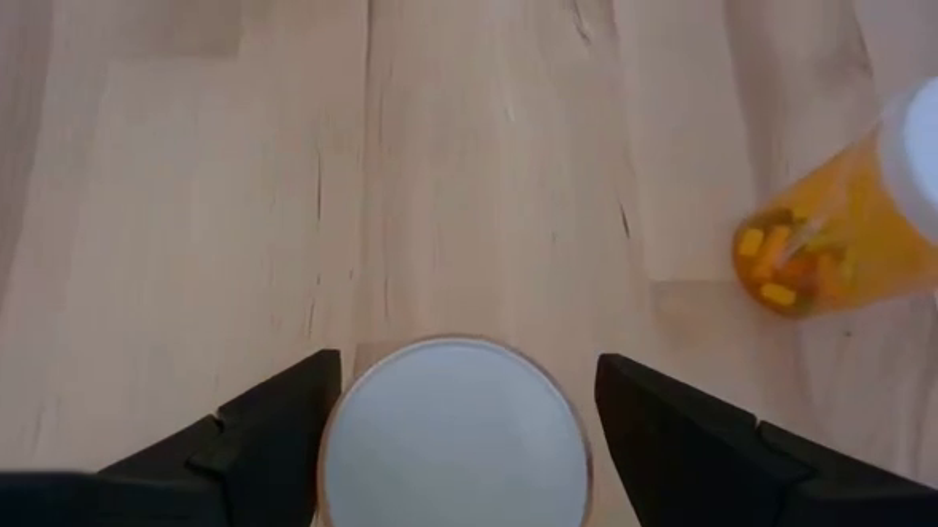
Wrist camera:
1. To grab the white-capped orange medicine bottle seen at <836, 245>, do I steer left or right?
right
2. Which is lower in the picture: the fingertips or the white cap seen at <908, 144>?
the fingertips
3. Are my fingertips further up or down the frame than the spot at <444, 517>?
up
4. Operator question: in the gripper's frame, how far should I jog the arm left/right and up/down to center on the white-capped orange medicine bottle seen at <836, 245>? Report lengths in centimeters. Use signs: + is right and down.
9.3, -2.2
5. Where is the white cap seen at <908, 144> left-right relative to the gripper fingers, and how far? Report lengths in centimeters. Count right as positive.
8.9
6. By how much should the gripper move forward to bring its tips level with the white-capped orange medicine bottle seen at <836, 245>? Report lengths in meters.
0.031
